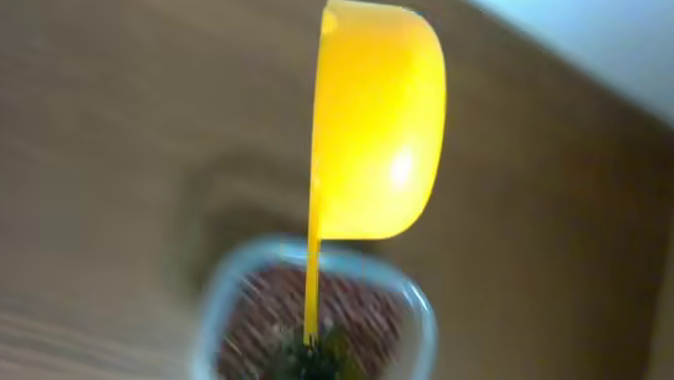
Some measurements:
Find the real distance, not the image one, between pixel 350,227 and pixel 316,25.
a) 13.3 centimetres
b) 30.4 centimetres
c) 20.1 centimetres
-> b
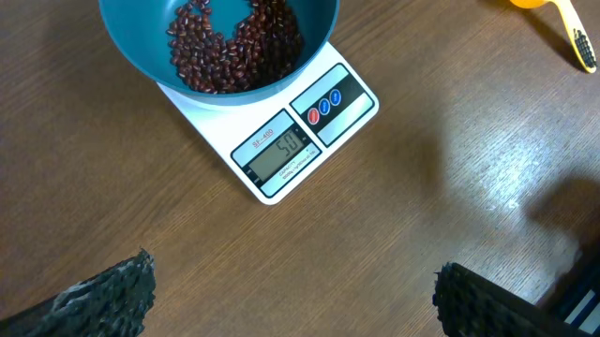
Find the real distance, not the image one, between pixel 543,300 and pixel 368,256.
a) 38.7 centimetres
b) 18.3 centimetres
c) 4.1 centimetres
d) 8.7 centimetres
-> b
